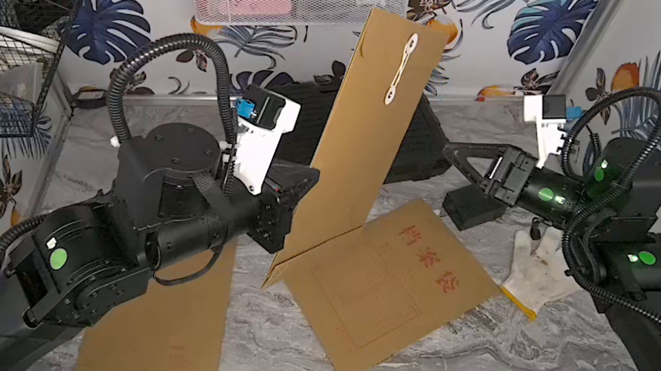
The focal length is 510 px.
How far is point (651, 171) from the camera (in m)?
0.506
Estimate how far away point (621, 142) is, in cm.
53.7
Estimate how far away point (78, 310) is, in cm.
37.1
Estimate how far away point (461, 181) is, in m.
1.094
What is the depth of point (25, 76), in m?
0.836
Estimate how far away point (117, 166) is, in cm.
37.6
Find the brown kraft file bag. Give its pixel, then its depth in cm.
(172, 352), 86.1 cm
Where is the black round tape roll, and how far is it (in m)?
(87, 97), 1.231 m
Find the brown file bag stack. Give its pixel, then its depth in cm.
(365, 294), 93.0 cm
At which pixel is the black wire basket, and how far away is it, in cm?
(22, 6), 99.3 cm
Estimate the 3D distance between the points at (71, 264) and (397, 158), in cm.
49.4
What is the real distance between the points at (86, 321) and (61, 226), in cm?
7.8
